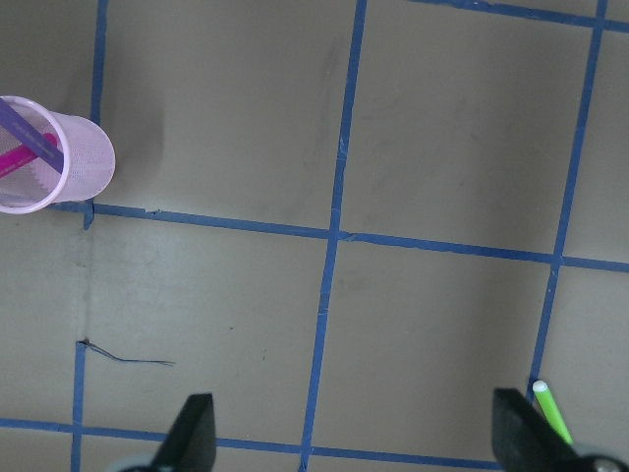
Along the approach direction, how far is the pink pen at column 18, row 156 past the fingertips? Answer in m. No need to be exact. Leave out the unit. 0.22
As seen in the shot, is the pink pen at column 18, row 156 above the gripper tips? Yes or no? yes
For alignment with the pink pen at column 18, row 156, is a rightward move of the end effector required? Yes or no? no
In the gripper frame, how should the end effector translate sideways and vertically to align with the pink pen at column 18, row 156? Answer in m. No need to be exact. left by 0.26 and up by 0.10
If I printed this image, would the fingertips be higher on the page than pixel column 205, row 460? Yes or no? yes
